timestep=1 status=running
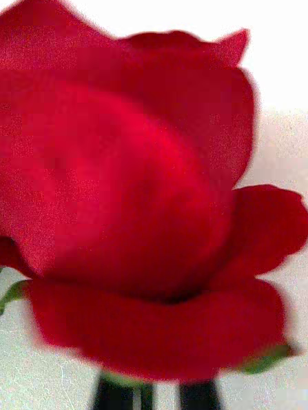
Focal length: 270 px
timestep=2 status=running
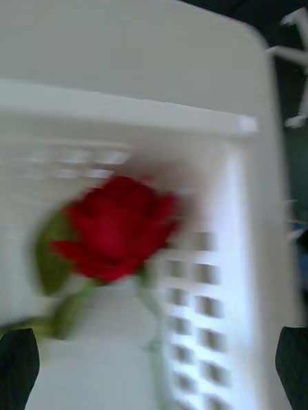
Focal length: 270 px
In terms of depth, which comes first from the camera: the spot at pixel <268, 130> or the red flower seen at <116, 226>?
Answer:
the red flower seen at <116, 226>
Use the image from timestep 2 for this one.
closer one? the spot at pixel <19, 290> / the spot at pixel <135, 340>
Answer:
the spot at pixel <19, 290>
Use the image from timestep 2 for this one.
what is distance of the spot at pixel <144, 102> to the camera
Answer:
approx. 5.5 inches
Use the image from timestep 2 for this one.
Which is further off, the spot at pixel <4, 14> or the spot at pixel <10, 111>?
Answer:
the spot at pixel <4, 14>
